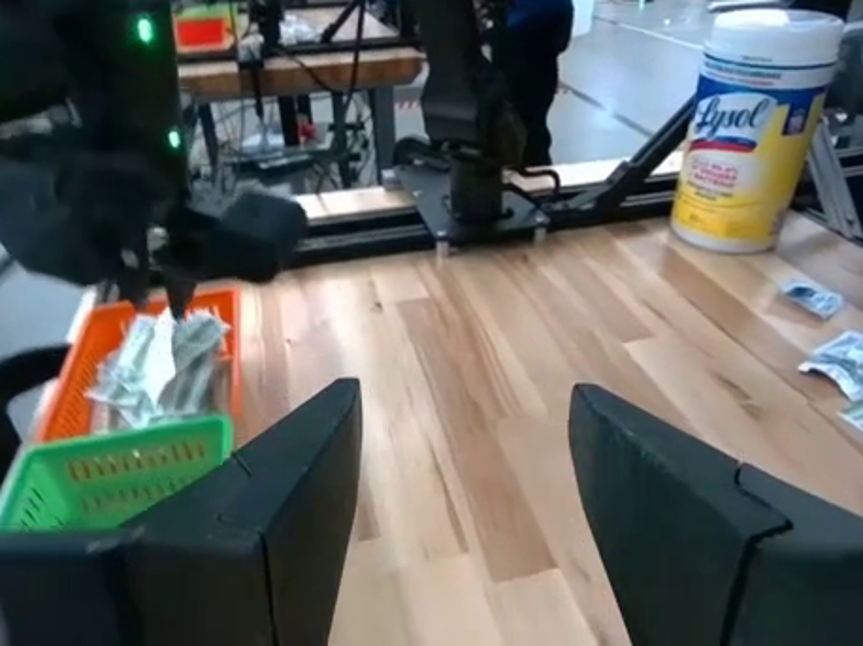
Relative to my fingers, the orange basket seen at (65,422) is on my left.
From the wrist cam's viewpoint, getting the tool on the orange basket seen at (65,422) means going down.
Moving straight along its axis, the tool tip reaches the level of the orange basket seen at (65,422) after 22.4 centimeters.
